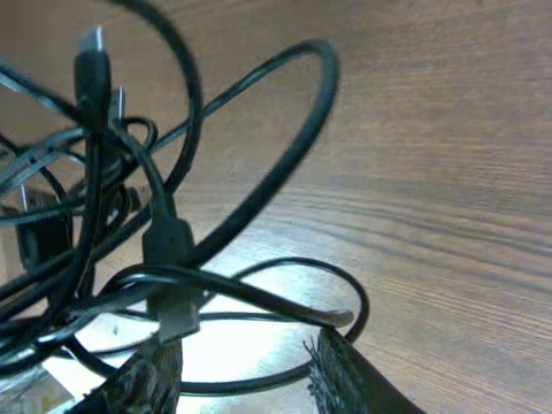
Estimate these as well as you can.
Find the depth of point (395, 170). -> 23.4 cm
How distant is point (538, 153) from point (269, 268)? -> 19.5 cm
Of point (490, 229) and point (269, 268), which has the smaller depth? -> Point (490, 229)
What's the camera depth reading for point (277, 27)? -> 26.7 cm
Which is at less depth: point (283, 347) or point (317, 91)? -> Point (317, 91)
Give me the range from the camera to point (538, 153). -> 19.0 cm
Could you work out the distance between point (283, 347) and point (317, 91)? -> 20.7 cm
